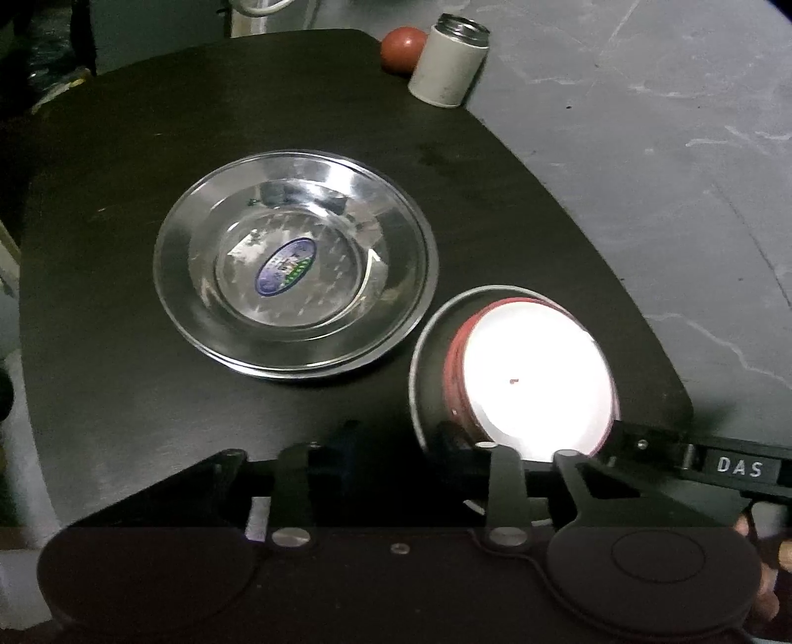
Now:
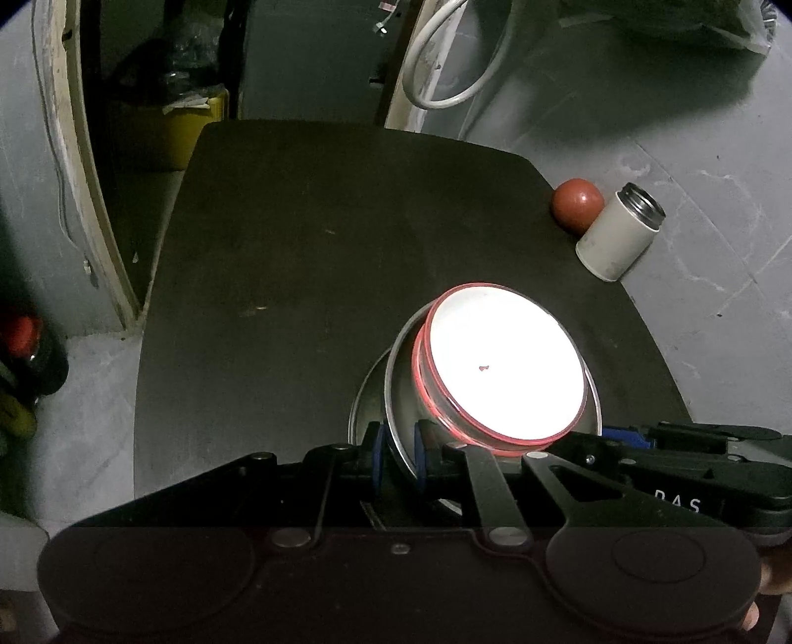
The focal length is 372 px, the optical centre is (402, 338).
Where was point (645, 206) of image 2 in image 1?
[464, 28]
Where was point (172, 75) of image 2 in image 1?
[33, 75]
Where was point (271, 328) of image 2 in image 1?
[109, 222]
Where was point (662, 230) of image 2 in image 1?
[491, 46]
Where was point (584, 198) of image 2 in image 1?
[409, 42]
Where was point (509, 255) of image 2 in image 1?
[330, 104]
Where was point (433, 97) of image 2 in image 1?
[268, 5]
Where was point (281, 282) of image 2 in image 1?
[117, 185]
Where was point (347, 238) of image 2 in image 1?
[171, 134]
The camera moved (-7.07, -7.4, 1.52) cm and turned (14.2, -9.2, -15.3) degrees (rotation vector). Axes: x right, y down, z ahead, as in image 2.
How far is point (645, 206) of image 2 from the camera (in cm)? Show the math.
Match in image 1: (464, 28)
Lens distortion: too large to triangulate
Depth: about 31.8 cm
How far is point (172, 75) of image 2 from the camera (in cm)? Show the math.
Match in image 1: (33, 75)
Lens distortion: too large to triangulate
Depth: about 97.3 cm
